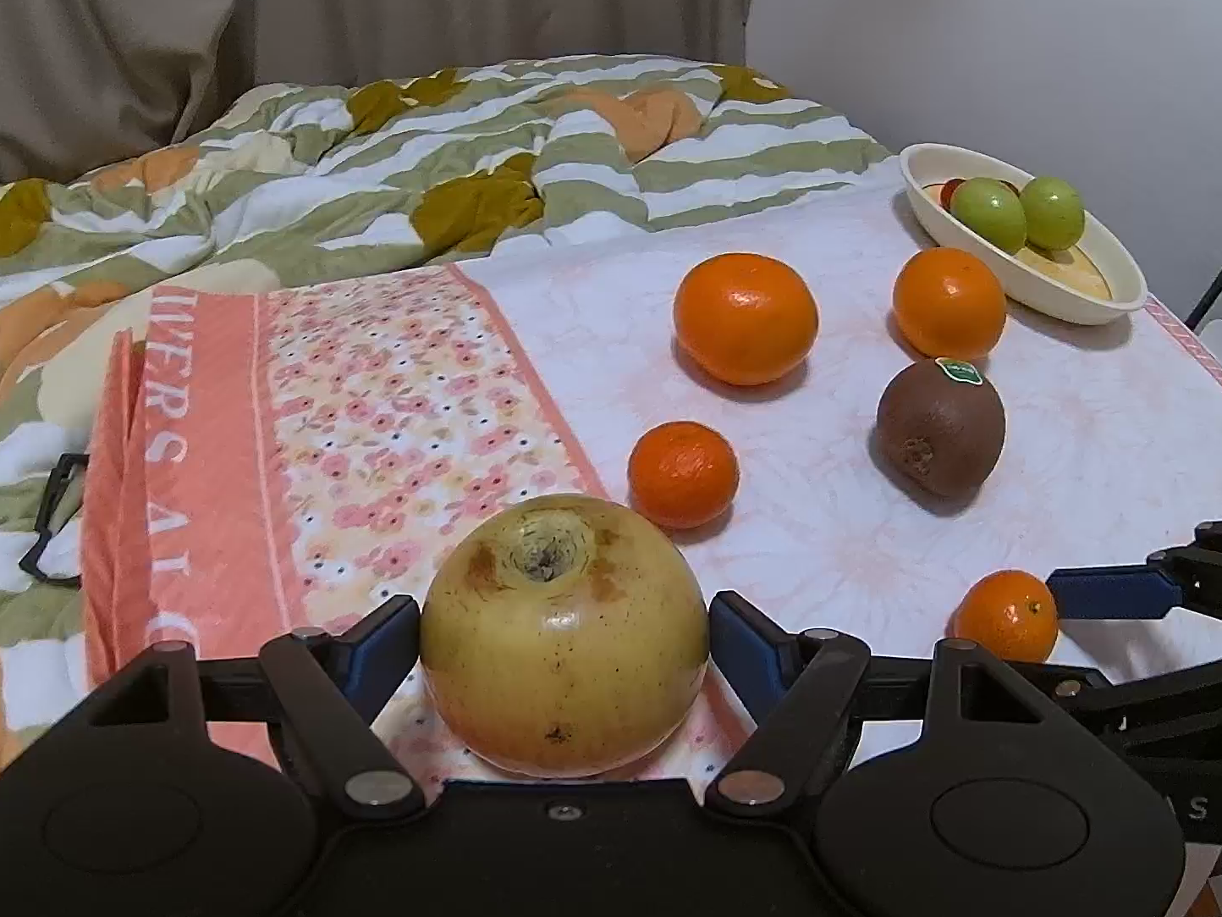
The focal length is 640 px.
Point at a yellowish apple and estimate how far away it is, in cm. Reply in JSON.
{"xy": [562, 631], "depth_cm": 12.1}
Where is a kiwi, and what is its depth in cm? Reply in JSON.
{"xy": [943, 420], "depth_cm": 19.5}
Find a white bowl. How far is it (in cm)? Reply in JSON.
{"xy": [928, 164], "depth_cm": 36.9}
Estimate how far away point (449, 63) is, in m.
1.165
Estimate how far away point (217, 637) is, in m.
0.180
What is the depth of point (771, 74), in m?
1.190
